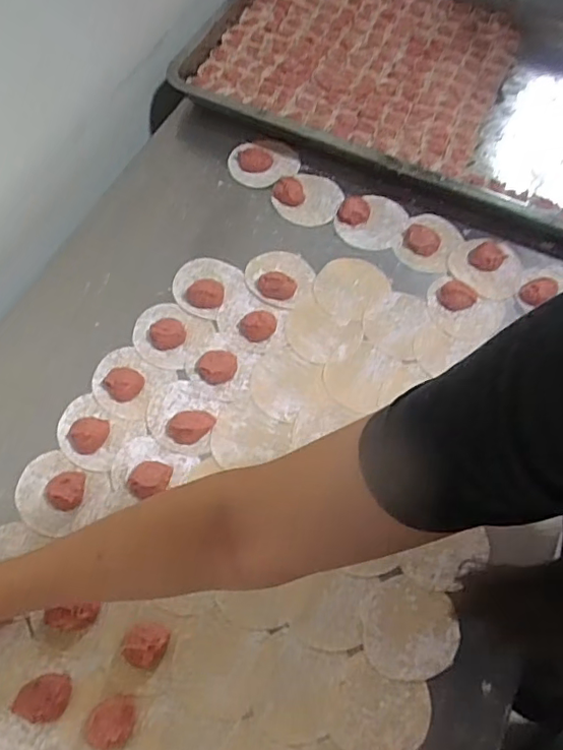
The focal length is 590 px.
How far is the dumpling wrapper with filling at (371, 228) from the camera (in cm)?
69.6
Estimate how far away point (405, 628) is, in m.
0.51
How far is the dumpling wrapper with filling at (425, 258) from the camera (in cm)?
68.2
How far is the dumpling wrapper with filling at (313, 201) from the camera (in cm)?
70.9
